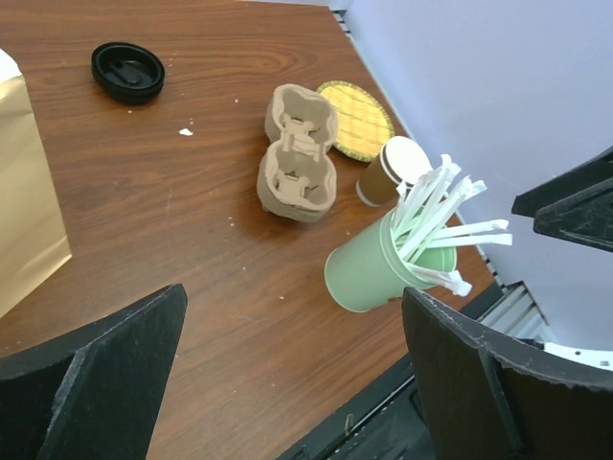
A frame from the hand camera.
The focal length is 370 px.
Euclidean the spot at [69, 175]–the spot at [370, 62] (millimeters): 708
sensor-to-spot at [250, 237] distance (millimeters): 523
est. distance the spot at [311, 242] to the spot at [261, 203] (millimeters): 95
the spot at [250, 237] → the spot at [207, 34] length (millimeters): 377
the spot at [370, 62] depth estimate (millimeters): 891
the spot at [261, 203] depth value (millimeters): 553
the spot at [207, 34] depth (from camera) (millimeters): 636
